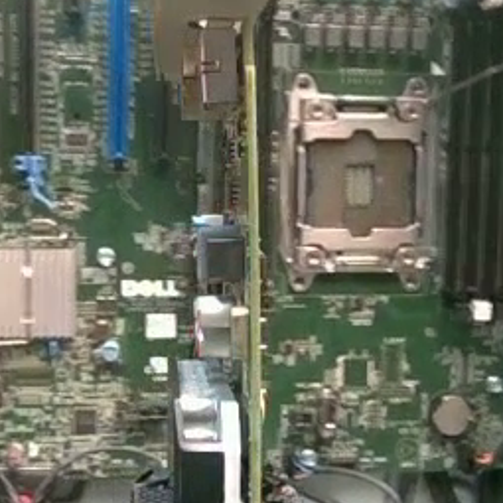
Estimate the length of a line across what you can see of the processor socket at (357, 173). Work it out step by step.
Actual size ≈ 8.4 cm
Opposite edges: (357, 97), (357, 273)
Size in pixels = 273 - 97 = 176 px
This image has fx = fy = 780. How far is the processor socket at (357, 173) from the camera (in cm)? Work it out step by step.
Distance from the camera = focal length × actual size / size in pixels = 780 × 8.4 / 176 = 37.2 cm
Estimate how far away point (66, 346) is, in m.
0.369
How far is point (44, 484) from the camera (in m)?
0.365
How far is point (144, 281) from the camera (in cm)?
36.9
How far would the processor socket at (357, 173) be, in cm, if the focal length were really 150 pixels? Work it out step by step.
Distance from the camera = focal length × actual size / size in pixels = 150 × 8.4 / 176 = 7.2 cm
